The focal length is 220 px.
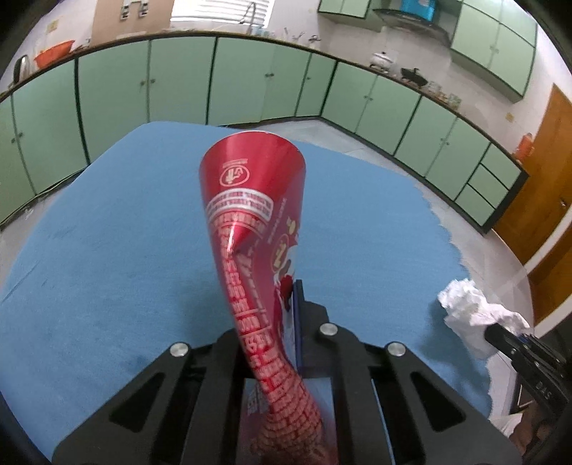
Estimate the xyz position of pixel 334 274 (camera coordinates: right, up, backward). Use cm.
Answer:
(4.1, -3.6, -19.0)

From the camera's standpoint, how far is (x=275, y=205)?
3.13 inches

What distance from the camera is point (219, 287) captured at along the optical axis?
159 millimetres

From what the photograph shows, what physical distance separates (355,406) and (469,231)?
2.03 meters

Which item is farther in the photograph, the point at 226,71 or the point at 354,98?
the point at 354,98

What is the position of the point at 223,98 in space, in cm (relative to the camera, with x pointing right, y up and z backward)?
(-45.1, 95.1, -127.7)

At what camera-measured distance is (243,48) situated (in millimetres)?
1056

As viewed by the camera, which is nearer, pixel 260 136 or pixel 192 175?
pixel 260 136

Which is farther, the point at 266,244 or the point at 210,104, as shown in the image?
the point at 210,104

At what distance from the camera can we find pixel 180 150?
0.28 meters

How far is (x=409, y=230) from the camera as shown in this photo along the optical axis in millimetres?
260

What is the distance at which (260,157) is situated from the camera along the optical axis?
0.08m

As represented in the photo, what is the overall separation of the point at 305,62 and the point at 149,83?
1.29 metres

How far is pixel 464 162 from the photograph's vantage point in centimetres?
133.4

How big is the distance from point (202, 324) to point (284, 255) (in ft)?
0.30

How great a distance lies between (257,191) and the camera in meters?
0.07
